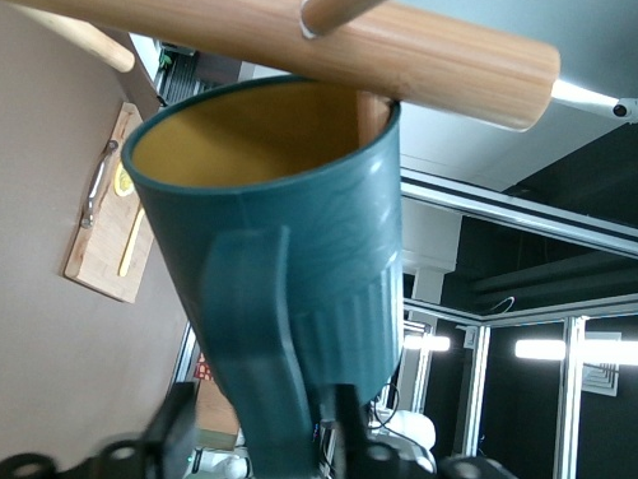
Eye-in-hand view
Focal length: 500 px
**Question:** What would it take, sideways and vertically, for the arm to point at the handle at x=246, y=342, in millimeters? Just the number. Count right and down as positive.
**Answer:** [-1, -38]

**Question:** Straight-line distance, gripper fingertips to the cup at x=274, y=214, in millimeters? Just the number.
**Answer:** 82

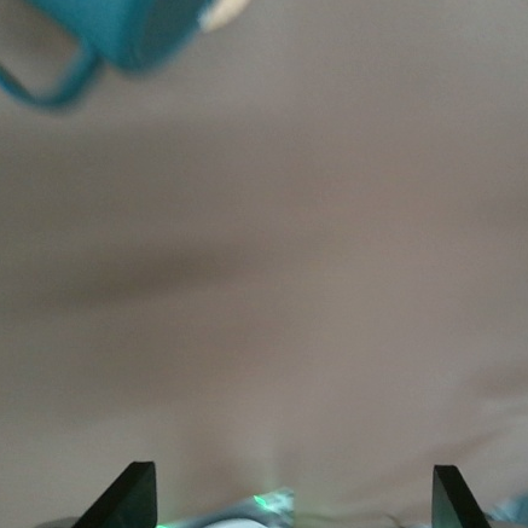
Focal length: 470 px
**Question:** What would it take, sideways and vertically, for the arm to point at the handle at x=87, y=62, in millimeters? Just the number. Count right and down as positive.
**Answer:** [-174, -223]

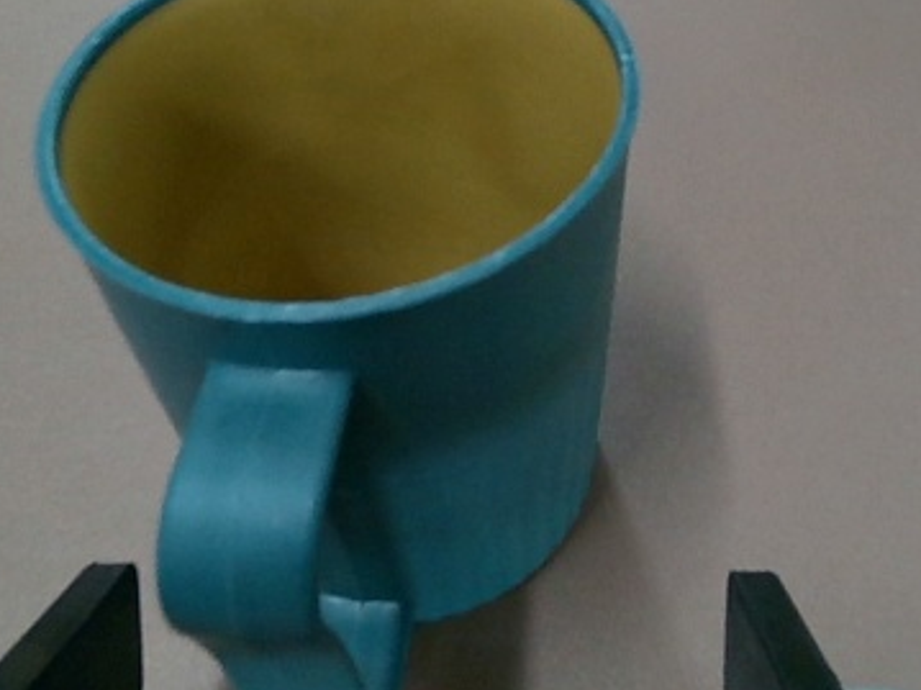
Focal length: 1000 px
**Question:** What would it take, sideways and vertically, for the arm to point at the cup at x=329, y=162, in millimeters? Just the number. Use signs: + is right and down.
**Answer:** [-21, -69]

